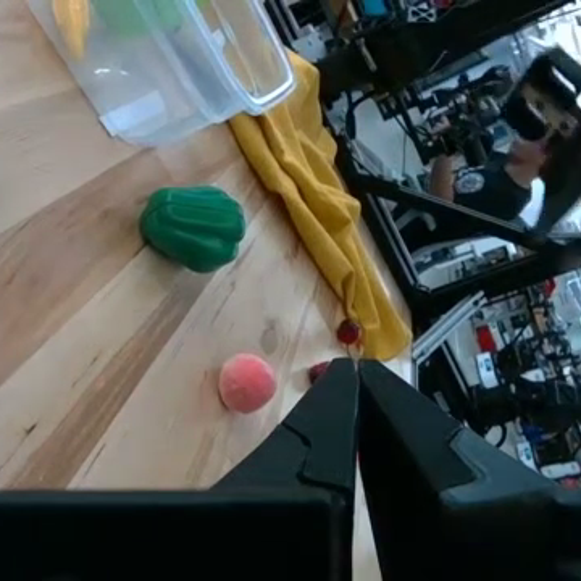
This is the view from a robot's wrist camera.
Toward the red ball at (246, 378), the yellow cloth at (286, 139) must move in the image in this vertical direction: down.
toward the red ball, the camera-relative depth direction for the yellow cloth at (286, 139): closer
